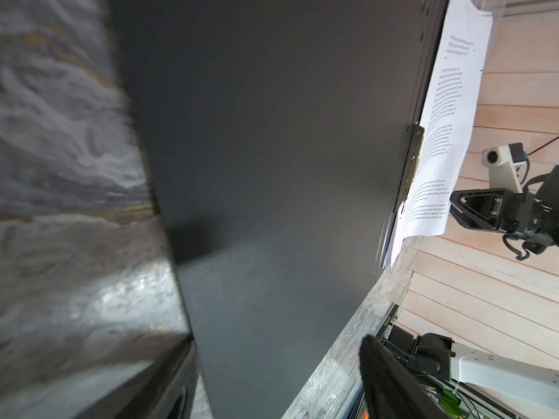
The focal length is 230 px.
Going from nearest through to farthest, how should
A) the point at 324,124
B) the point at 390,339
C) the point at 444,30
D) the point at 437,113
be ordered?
the point at 324,124 < the point at 444,30 < the point at 437,113 < the point at 390,339

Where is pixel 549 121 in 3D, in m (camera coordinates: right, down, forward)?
(0.678, -0.205, 0.598)

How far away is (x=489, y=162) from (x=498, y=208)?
0.277 ft

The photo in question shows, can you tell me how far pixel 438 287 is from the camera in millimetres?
804

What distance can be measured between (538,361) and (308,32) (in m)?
1.056

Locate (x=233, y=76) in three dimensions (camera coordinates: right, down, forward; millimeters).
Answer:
(-14, -36, 69)

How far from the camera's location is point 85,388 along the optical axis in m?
0.065

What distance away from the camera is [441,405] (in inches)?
31.76

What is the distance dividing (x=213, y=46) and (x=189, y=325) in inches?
3.45

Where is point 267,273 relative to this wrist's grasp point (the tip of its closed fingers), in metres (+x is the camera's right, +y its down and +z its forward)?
(-0.005, -0.024, 0.021)

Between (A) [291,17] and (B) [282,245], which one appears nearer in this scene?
(A) [291,17]

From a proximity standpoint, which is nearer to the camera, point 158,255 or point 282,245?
point 158,255

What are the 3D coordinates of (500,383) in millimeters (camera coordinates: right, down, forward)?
(435, 319, 454)

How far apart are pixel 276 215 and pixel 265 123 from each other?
37 millimetres

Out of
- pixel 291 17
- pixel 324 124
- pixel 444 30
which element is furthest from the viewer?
pixel 444 30

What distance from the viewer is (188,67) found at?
0.061 meters

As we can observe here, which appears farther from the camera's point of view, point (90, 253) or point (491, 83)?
point (491, 83)

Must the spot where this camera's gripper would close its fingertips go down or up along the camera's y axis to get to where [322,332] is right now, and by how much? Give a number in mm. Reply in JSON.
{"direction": "down", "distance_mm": 51}

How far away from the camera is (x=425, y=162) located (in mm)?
345

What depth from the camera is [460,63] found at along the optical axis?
0.286 meters

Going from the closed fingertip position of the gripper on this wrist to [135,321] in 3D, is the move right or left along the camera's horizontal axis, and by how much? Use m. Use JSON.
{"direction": "left", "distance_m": 0.043}

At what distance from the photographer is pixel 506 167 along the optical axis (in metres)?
0.389

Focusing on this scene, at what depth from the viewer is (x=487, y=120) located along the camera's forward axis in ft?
2.186

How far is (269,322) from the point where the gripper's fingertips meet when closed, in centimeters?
3.9

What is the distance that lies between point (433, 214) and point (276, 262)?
0.380 meters

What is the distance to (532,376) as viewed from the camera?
0.434m

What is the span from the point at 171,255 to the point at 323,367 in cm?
25.3
